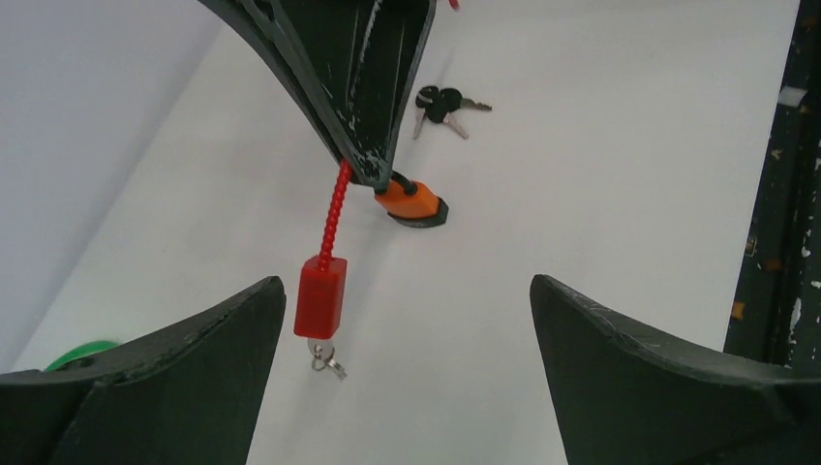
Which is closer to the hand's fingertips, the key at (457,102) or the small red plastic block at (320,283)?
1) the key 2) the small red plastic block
2)
